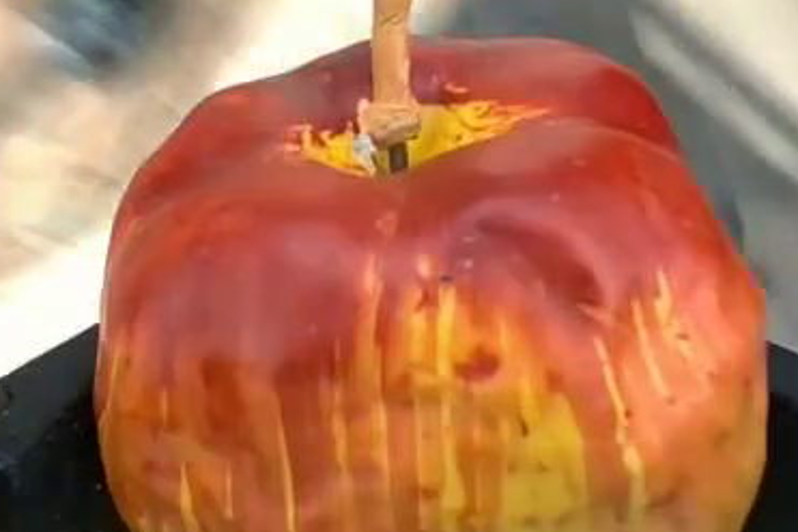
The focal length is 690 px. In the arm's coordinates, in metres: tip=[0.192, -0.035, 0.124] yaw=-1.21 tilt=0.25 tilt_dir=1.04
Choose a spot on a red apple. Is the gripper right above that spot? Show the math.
Red apple: pixel (429, 334)
Where the gripper would land: (413, 316)
Gap right in the picture ≈ 0.005 m
Gap up in the picture ≈ 0.015 m (measured parallel to the ground, though from here the point appears below the landing spot)
Picture right, in the arm's axes = (cos(yaw), sin(yaw)) = (cos(-1.21), sin(-1.21)) = (0.353, -0.936)
Picture up, in the arm's axes = (-sin(yaw), cos(yaw)) = (0.936, 0.353)
Move = gap right × picture right + gap up × picture up = 0.005 × (0.353, -0.936) + 0.015 × (0.936, 0.353) = (0.016, 0.001) m
Goal = tip + move = (0.192, -0.035) + (0.016, 0.001) = (0.208, -0.034) m
Length of the move = √(0.016² + 0.001²) = 0.016 m
Lined up (within 0.02 m)? 0.016 < 0.02, so yes
